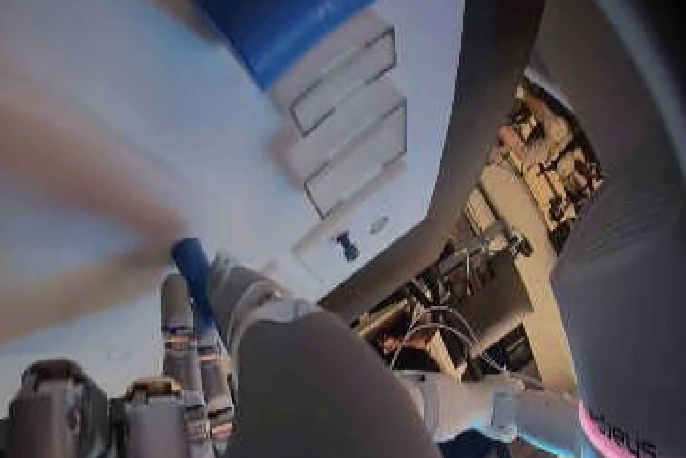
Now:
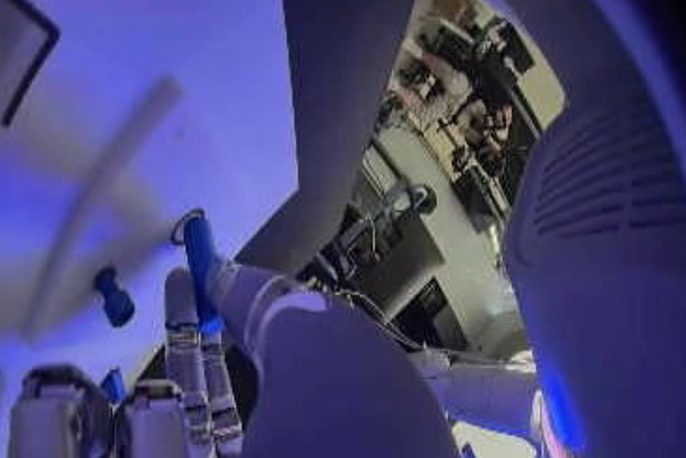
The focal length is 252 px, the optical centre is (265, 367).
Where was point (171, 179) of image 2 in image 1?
[382, 198]
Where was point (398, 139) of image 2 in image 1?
[498, 178]
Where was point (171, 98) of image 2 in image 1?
[398, 165]
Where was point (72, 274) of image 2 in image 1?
[333, 226]
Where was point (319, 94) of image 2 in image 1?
[448, 164]
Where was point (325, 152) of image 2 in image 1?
[444, 196]
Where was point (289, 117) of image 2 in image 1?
[433, 177]
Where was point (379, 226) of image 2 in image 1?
[473, 262]
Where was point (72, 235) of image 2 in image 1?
[346, 207]
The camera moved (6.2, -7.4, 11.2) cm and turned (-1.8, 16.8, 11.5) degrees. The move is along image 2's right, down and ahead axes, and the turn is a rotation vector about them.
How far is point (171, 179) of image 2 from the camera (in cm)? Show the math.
Match in image 1: (382, 198)
Lens distortion: too large to triangulate
Depth ≈ 9.7 cm
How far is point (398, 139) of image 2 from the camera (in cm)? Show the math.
Match in image 1: (498, 178)
Lens distortion: too large to triangulate
Depth ≈ 210.2 cm
